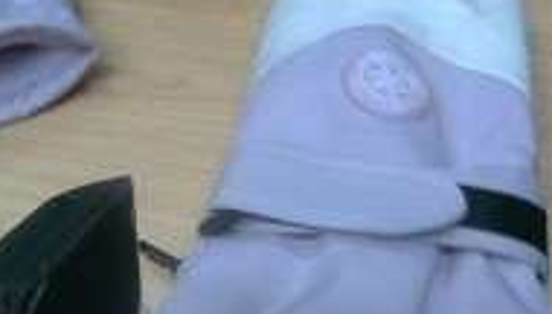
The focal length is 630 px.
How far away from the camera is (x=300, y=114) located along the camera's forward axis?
7.82 inches

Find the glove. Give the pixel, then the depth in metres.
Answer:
[382,129], 0.191 metres

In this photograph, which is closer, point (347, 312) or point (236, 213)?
point (347, 312)

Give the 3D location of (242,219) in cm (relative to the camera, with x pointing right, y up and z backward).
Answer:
(-0.9, -1.7, -17.6)

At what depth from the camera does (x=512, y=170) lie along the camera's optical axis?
0.184m

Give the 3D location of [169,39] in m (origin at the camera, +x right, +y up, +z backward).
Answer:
(-0.048, 0.054, -0.301)

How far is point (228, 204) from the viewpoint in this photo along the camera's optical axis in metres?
0.176

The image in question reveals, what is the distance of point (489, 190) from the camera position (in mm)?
173

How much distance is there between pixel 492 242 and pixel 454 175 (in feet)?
0.075

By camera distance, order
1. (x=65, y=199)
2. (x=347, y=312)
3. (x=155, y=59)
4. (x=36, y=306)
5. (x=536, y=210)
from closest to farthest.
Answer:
(x=36, y=306) < (x=65, y=199) < (x=347, y=312) < (x=536, y=210) < (x=155, y=59)

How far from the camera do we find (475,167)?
0.185 meters

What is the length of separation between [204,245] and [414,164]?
0.064 m

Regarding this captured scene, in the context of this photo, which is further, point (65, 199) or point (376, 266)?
point (376, 266)

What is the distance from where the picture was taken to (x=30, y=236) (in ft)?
0.254

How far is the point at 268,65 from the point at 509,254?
11.1cm

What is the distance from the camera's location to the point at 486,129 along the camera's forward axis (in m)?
0.199

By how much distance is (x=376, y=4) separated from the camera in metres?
0.237

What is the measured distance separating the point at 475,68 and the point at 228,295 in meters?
0.119
